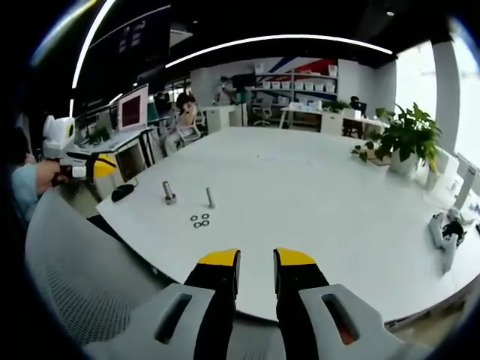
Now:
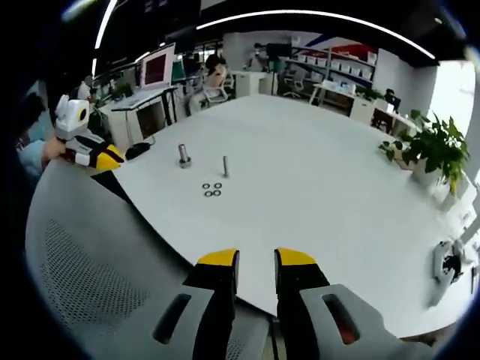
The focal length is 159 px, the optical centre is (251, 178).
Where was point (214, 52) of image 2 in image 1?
[183, 90]
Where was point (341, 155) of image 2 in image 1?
[317, 168]
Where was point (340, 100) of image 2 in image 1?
[309, 118]
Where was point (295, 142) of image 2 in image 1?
[271, 166]
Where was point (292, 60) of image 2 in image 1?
[258, 88]
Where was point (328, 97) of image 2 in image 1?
[296, 119]
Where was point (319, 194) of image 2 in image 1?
[303, 207]
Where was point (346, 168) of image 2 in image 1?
[324, 178]
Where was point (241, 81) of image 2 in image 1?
[211, 117]
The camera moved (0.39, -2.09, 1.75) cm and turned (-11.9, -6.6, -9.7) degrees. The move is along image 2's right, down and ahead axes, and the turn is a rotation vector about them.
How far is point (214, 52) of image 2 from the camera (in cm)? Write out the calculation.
Match in image 1: (183, 90)
Lens distortion: too large to triangulate
Depth ≈ 494.7 cm
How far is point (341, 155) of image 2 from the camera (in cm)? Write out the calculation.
Match in image 1: (317, 168)
Lens distortion: too large to triangulate
Depth ≈ 51.2 cm
